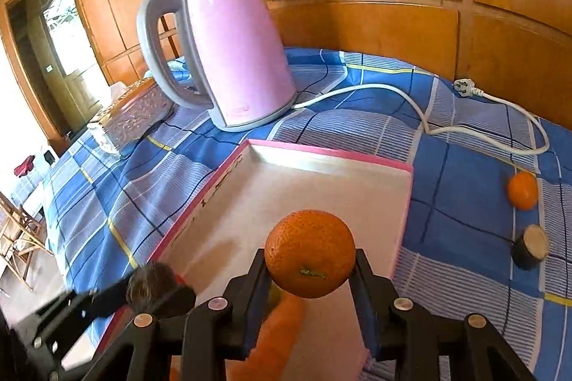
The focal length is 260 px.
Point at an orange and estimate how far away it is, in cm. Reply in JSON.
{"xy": [309, 248], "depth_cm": 9.3}
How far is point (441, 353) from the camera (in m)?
0.060
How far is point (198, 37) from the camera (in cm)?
24.9
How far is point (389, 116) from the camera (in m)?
0.287
